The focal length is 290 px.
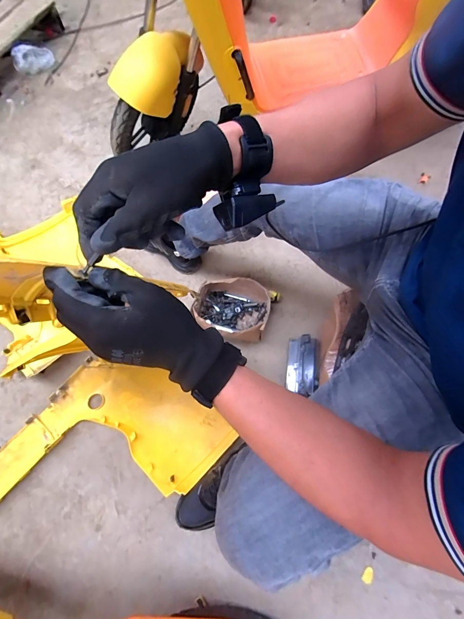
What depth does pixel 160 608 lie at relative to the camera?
596 mm

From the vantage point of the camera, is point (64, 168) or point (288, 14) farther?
point (288, 14)

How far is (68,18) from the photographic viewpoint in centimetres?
162.1

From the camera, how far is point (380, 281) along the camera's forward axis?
439 mm

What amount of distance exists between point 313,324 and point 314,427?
25.44 inches

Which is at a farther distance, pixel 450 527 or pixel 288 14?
pixel 288 14

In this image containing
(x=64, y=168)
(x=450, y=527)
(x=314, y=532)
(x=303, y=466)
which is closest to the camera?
(x=450, y=527)

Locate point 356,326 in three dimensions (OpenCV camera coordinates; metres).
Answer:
(0.281, 0.039, 0.662)

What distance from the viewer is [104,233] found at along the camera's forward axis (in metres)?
0.252

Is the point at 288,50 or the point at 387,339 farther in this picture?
the point at 288,50

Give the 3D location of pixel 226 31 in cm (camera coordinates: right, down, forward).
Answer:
(-1.2, -63.3, 66.6)

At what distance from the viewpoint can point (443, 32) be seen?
0.235 meters

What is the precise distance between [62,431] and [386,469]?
790 mm

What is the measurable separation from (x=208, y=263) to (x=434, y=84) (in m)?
0.751

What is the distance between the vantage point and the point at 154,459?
704 mm

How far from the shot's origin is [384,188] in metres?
0.524

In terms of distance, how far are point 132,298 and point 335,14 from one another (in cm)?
211.3

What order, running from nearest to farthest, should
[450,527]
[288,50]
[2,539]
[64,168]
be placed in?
[450,527] → [2,539] → [288,50] → [64,168]

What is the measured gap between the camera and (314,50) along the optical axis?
3.107 feet

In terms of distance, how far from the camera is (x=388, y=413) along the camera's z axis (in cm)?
33.6

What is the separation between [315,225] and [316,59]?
77.1 centimetres

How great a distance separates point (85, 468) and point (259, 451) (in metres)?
0.672

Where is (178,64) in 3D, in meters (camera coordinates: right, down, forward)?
(-0.147, -0.672, 0.804)
